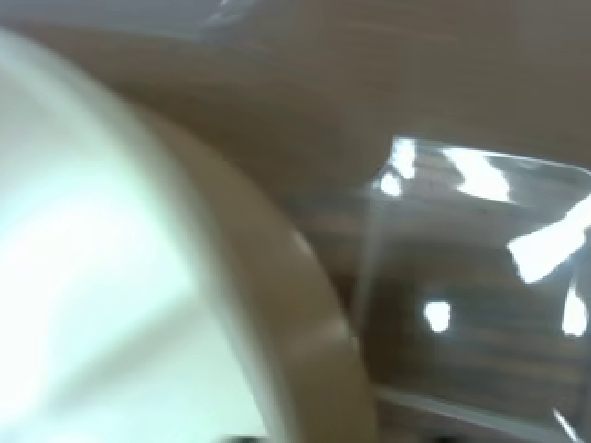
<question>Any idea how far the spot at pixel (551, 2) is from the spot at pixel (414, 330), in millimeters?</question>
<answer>107</answer>
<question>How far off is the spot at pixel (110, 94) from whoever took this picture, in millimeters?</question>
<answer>216</answer>
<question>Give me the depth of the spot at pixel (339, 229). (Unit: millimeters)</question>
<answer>187</answer>
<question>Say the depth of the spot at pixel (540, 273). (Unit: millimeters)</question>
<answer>168</answer>
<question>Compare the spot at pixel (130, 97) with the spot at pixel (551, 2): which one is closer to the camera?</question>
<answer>spot at pixel (551, 2)</answer>
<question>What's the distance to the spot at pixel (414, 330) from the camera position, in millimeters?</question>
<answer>177</answer>
